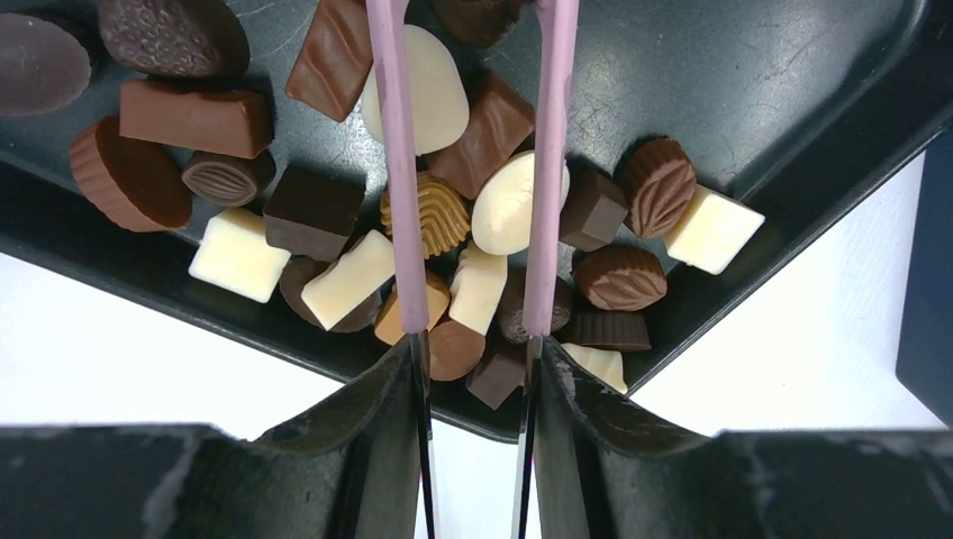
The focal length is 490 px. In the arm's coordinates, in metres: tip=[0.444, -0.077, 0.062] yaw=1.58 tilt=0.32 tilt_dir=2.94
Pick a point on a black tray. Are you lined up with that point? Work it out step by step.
Black tray: pixel (796, 89)
Spot straight below the gripper: (473, 286)
Offset right in the picture: about 0.113 m
Offset up in the picture: about 0.060 m
Picture right, in the arm's axes = (cos(yaw), sin(yaw)) = (cos(1.58), sin(1.58)) = (-0.009, 1.000)
Picture up, in the arm's axes = (-sin(yaw), cos(yaw)) = (-1.000, -0.009)
Move = offset right * picture right + offset up * picture up = 0.113 * (-0.009, 1.000) + 0.060 * (-1.000, -0.009) = (-0.061, 0.112) m
New position = tip + move = (0.444, -0.077) + (-0.061, 0.112) = (0.383, 0.035) m
Length of the move = sqrt((-0.061)^2 + 0.112^2) = 0.128 m
Lined up (within 0.02 m)? 0.128 >= 0.02, so no
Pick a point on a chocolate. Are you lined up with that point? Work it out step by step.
Chocolate: pixel (124, 167)
Spot straight below the gripper: (473, 286)
Offset right in the picture: about -0.103 m
Offset up in the picture: about 0.046 m
Picture right, in the arm's axes = (cos(yaw), sin(yaw)) = (cos(1.58), sin(1.58)) = (-0.009, 1.000)
Picture up, in the arm's axes = (-sin(yaw), cos(yaw)) = (-1.000, -0.009)
Move = offset right * picture right + offset up * picture up = -0.103 * (-0.009, 1.000) + 0.046 * (-1.000, -0.009) = (-0.045, -0.103) m
New position = tip + move = (0.444, -0.077) + (-0.045, -0.103) = (0.399, -0.180) m
Length of the move = sqrt((-0.045)^2 + (-0.103)^2) = 0.112 m
Lined up (within 0.02 m)? 0.112 >= 0.02, so no
